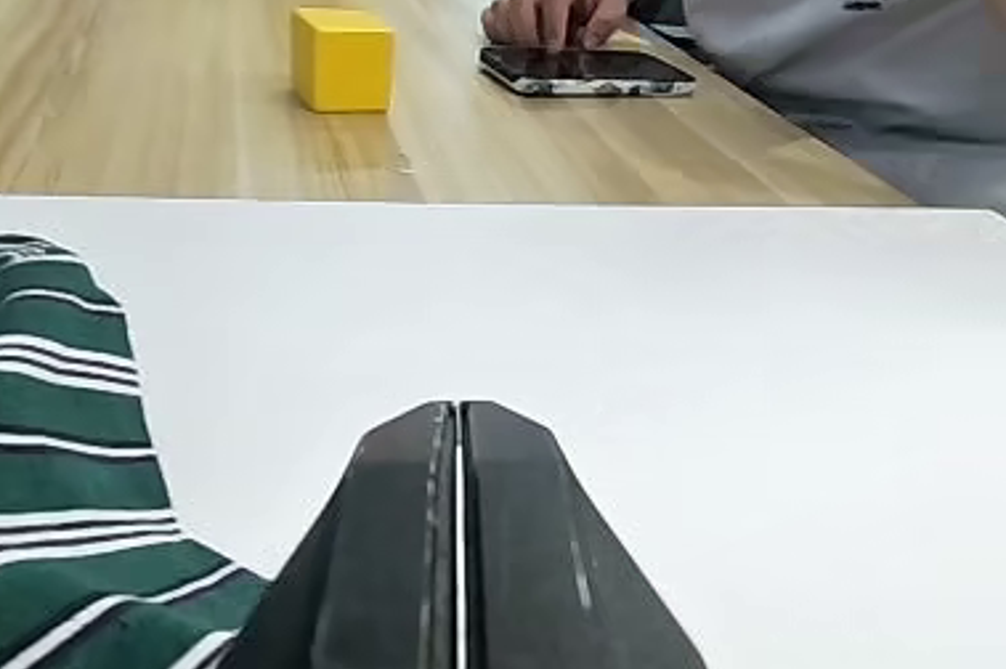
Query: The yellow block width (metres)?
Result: 0.051 metres
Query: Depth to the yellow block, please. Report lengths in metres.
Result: 0.403 metres
